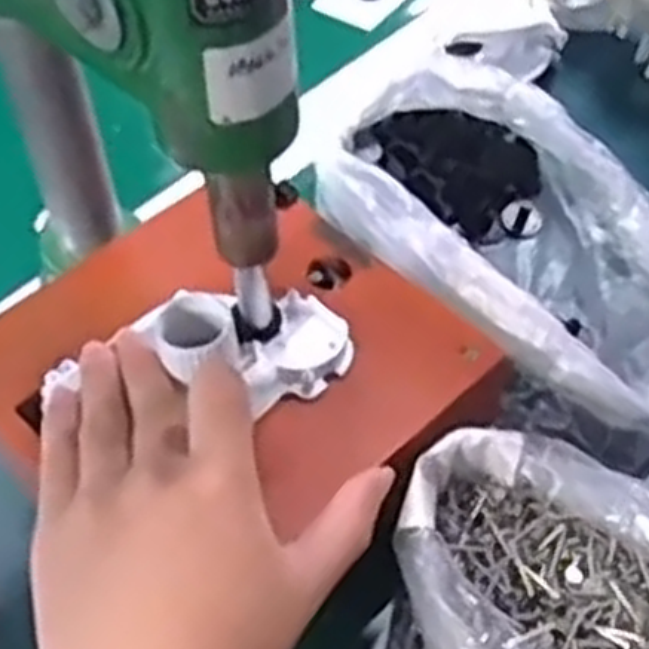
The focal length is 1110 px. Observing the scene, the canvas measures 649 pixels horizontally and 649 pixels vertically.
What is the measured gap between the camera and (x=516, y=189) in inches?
21.37

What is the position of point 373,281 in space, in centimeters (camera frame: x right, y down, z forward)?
(1.9, -1.7, 43.3)

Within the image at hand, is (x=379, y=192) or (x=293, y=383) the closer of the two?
(x=293, y=383)

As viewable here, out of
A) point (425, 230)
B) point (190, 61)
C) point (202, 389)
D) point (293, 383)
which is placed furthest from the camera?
point (425, 230)

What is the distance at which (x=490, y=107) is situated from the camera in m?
0.55

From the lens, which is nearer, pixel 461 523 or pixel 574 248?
pixel 461 523

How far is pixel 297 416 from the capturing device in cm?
39.4

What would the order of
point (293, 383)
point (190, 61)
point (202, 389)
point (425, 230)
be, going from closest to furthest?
point (190, 61) → point (202, 389) → point (293, 383) → point (425, 230)

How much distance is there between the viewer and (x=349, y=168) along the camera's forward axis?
512mm

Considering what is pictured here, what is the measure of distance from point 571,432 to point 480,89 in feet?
0.63

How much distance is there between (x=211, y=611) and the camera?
0.32 metres

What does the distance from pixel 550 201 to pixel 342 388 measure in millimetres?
192

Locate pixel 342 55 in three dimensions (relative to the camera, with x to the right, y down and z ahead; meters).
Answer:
(0.011, -0.161, 0.666)

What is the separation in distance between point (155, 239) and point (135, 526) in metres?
0.17

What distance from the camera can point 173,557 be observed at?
0.33 metres

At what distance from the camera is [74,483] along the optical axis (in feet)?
1.17

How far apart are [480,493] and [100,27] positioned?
0.687ft

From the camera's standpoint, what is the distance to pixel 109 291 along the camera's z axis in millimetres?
445

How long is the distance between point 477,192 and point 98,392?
0.748 feet

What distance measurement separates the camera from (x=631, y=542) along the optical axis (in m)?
0.38

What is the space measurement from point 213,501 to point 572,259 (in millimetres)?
250

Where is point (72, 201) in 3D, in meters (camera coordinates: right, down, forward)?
(-0.101, -0.050, 0.456)

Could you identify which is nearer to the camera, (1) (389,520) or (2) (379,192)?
(1) (389,520)
